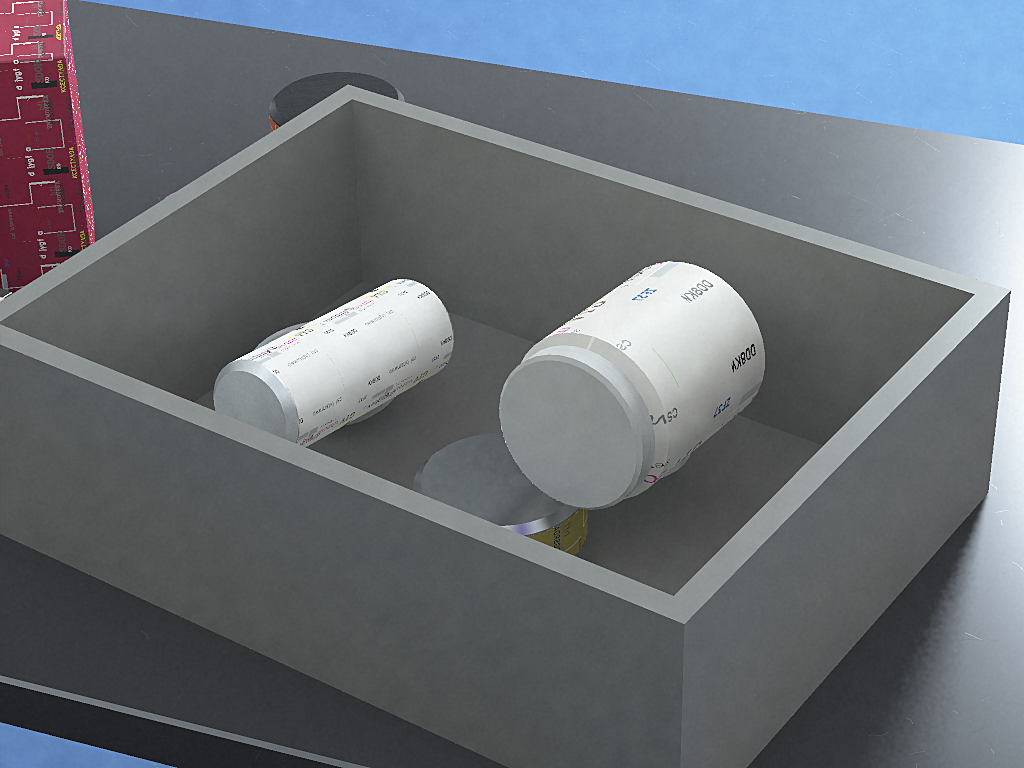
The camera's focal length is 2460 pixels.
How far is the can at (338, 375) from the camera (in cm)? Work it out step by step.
True size ≈ 5.2 cm
Edges: (311, 322), (359, 416)
Apparent size = √((359 − 311)² + (416 − 322)²) = 106 px
Depth = focal length × true size ÷ apparent size = 2460 × 5.2 ÷ 106 = 120.7 cm
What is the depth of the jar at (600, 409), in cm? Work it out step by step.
True size ≈ 13.7 cm
Edges: (519, 467), (747, 307)
Apparent size = √((747 − 519)² + (467 − 307)²) = 279 px
Depth = focal length × true size ÷ apparent size = 2460 × 13.7 ÷ 279 = 120.8 cm
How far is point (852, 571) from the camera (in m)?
1.112
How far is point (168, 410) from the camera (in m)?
1.102
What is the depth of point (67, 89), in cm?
133.5
